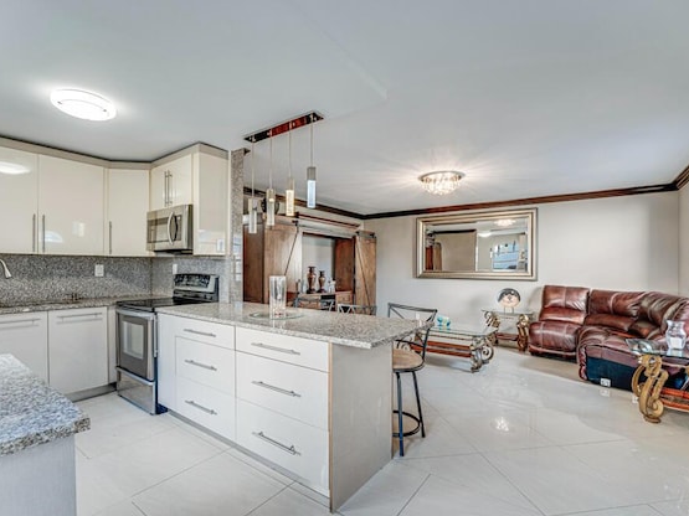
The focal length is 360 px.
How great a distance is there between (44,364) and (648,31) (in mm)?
4310

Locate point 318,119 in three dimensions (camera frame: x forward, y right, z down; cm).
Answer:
(243, -18, -94)

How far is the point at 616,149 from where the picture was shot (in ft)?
10.8

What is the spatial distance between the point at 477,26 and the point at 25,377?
2159 millimetres

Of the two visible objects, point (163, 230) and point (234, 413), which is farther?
point (163, 230)

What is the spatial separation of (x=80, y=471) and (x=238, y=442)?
0.90 meters

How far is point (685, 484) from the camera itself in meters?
2.05

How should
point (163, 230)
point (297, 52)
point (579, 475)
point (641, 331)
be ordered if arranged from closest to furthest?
1. point (297, 52)
2. point (579, 475)
3. point (163, 230)
4. point (641, 331)

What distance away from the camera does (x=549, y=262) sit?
5383 mm

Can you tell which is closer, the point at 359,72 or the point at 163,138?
the point at 359,72

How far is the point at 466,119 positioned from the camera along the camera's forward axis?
8.47ft

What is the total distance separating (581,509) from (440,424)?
102 cm

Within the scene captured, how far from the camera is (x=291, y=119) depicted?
2465mm

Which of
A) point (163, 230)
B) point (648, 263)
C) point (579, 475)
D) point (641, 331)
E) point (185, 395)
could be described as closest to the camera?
point (579, 475)

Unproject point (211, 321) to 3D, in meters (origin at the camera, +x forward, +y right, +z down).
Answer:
(2.31, -0.88, 0.42)

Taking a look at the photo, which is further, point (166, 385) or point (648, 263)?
point (648, 263)

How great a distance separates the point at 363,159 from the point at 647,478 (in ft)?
9.95

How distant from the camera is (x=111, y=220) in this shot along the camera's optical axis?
3309mm

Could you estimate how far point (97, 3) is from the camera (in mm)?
1361

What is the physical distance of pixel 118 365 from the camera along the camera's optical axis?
3075 millimetres

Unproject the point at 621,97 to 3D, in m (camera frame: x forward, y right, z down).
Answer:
(2.29, 1.71, -0.99)

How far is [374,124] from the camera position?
266 cm

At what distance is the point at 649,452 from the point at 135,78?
387 centimetres
